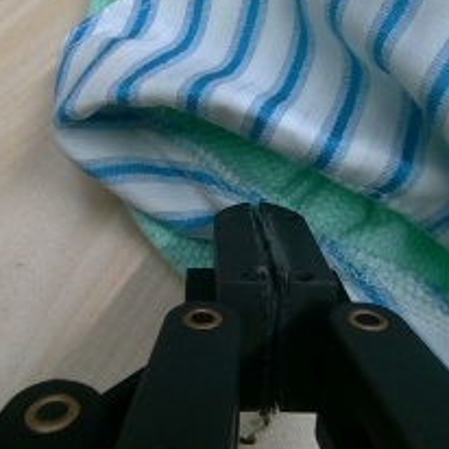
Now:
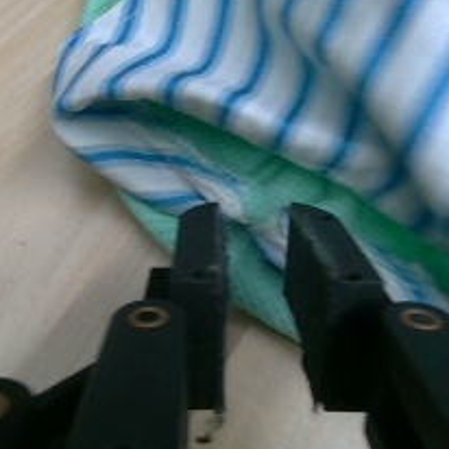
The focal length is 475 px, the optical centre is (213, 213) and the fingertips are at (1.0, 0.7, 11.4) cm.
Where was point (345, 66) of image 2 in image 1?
[412, 73]
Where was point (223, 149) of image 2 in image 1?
[250, 162]
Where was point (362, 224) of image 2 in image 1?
[413, 256]
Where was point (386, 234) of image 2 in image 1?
[444, 269]
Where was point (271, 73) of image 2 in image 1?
[311, 76]
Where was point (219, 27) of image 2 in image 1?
[249, 19]
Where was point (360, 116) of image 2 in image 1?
[423, 133]
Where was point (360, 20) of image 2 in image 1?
[434, 16]
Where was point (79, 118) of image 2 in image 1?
[85, 126]
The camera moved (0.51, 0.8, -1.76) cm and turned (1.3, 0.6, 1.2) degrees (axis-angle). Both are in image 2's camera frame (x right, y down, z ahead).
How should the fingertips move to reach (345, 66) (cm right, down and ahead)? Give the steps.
Same point in image 1: (412, 73)
Lens distortion: small
With the camera's turn undone = (412, 73) rotated by (-1.3, -0.6, -1.2) degrees = (402, 81)
Parallax in x = 402 - 345 = 57 px
Pixels from centre = 402 - 213 = 189 px
Depth = (focal length × move right - pixels from centre × move ahead) / parallax = (475 × 0.51 - 189 × (-1.76)) / 57 = (242.25 - (-332.64)) / 57 = 574.89 / 57 = 10.1 cm
Right of the camera = (x - centre x) × depth / focal length = (345 - 213) × 10.1 / 475 = 2.8 cm
Down from the camera = (y - centre y) × depth / focal length = (66 - 213) × 10.1 / 475 = -3.1 cm
From the fingertips = (right, down, depth) - fingertips = (2.8, -3.1, 10.1) - (1.0, 0.7, 11.4) = (1.8, -3.8, -1.3) cm
Between the fingers? no
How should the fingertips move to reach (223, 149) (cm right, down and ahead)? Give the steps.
Same point in image 1: (250, 162)
Lens distortion: small
With the camera's turn undone = (250, 162) rotated by (-1.3, -0.6, -1.2) degrees = (244, 172)
Parallax in y = 172 - 149 = 23 px
Pixels from centre = 172 - 213 = -41 px
Depth = (focal length × move down - pixels from centre × move ahead) / parallax = (475 × 0.8 - (-41) × (-1.76)) / 23 = (380 - 72.16) / 23 = 307.84 / 23 = 13.4 cm
Right of the camera = (x - centre x) × depth / focal length = (223 - 213) × 13.4 / 475 = 0.3 cm
Down from the camera = (y - centre y) × depth / focal length = (149 - 213) × 13.4 / 475 = -1.8 cm
From the fingertips = (right, down, depth) - fingertips = (0.3, -1.8, 13.4) - (1.0, 0.7, 11.4) = (-0.7, -2.5, 2.0) cm
Between the fingers? no
